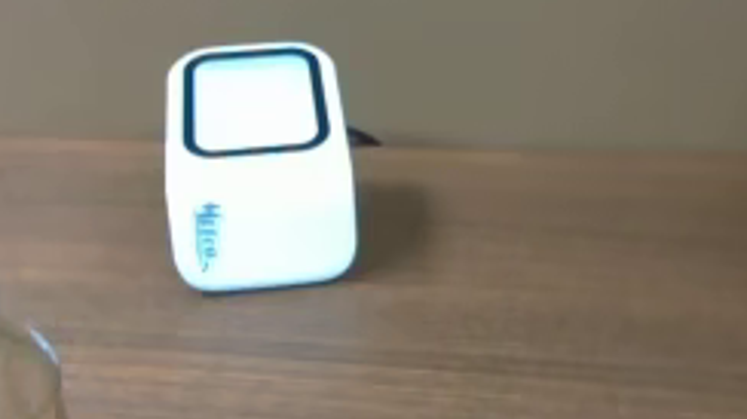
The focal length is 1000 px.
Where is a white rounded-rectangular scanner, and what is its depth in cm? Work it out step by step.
Pixel: (255, 129)
Edges: (168, 172), (351, 160)
Apparent size = √((351 − 168)² + (172 − 160)²) = 183 px
True size ≈ 8.8 cm
Depth = focal length × true size ÷ apparent size = 1000 × 8.8 ÷ 183 = 48.1 cm
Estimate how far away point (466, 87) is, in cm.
62.7
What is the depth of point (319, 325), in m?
0.47
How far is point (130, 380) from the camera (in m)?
0.43
